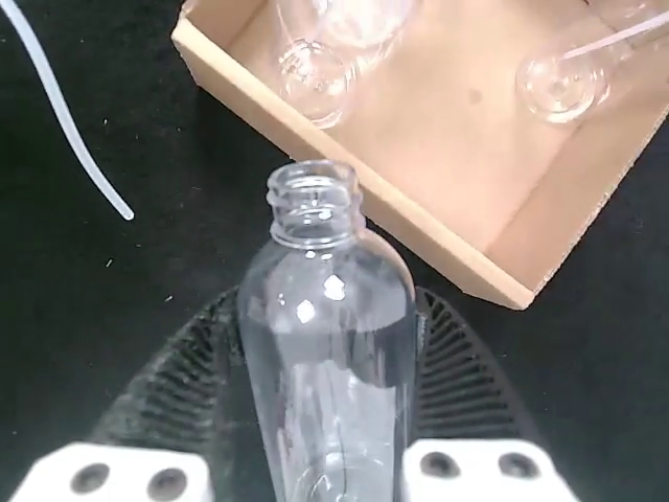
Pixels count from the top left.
How far back from the lens is the surface at [388, 25]?
1. 8.4 inches
2. 22.0 inches
3. 35.6 inches
4. 13.6 inches
1
Quick one: the surface at [171, 373] nearer the lens than the surface at [621, 22]?
1. No
2. Yes
2
How far is the surface at [167, 92] from me, looking through this camera?
1. 13.8 inches
2. 8.0 inches
2
I want to know how far the surface at [339, 121] is from the camera.
1. 8.3 inches
2. 5.8 inches
1
Can you tell how far the surface at [291, 409] is from the camera?
1. 9.5 inches
2. 19.4 inches
3. 4.6 inches
4. 39.5 inches
3
Checking: how far is the surface at [560, 313] from my camera right now?
1. 8.9 inches
2. 28.5 inches
3. 16.0 inches
1
